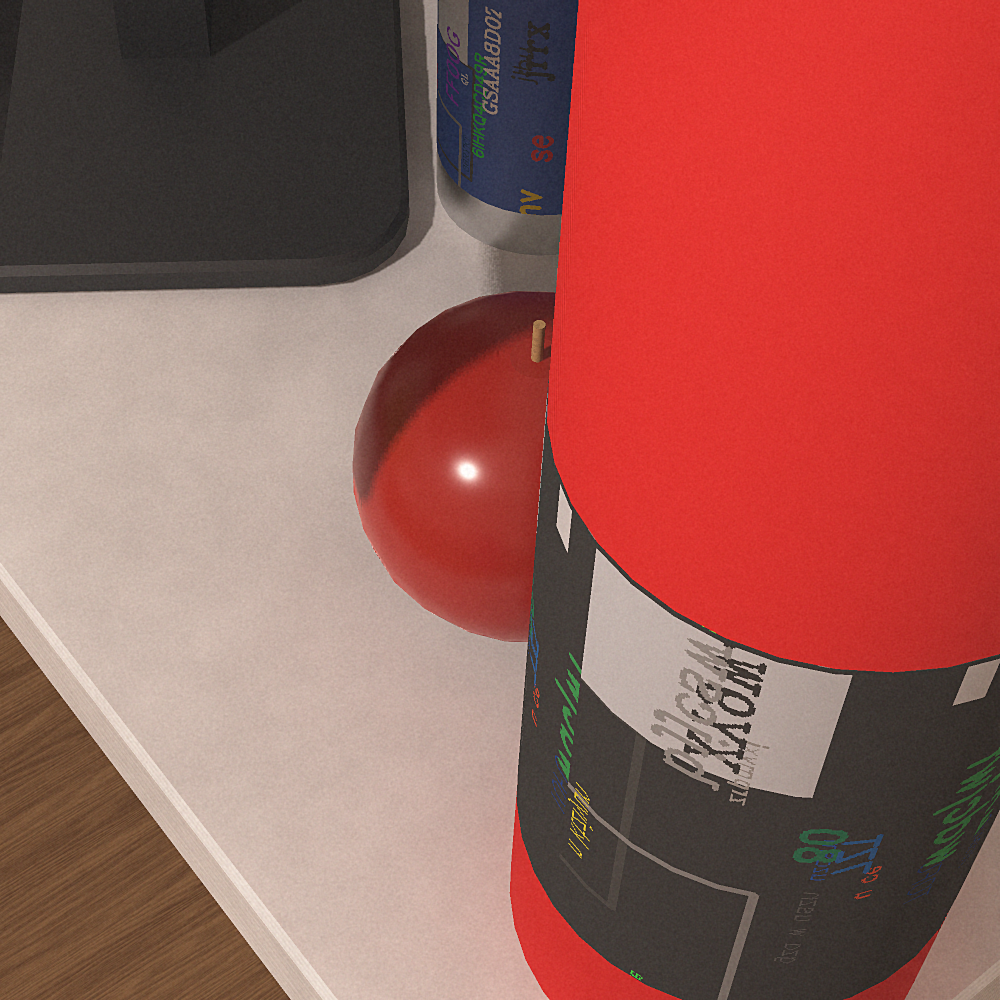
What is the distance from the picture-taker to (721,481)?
0.778 feet

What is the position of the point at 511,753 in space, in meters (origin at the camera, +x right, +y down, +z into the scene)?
(0.003, 0.056, 0.426)

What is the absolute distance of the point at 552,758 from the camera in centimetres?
32.7

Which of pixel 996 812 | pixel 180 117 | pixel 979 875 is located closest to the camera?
pixel 996 812

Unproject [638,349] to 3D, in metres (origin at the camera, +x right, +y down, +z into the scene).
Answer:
(0.017, -0.018, 0.234)

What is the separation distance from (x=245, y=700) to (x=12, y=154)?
18.1 cm

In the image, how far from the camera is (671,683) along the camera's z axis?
27.6 cm

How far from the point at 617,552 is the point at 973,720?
0.187ft

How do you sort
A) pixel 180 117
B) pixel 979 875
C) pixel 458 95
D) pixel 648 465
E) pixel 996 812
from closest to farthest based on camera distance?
pixel 648 465
pixel 996 812
pixel 979 875
pixel 458 95
pixel 180 117

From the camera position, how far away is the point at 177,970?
108.0cm

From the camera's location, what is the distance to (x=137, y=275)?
500mm

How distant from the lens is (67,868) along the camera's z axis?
1116 millimetres

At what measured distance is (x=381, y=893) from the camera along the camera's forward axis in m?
0.404

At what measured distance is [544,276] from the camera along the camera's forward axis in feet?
1.687

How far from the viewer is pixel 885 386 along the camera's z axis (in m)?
0.213

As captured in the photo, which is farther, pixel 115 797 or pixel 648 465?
pixel 115 797

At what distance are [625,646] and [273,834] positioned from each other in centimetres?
15.8

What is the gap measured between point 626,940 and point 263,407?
19.2cm

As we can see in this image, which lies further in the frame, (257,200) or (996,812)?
(257,200)

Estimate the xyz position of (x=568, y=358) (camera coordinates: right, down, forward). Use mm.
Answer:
(9, -19, 257)

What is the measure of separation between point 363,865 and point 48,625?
0.095 m

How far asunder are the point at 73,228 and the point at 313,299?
65mm

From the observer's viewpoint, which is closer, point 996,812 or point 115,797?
point 996,812
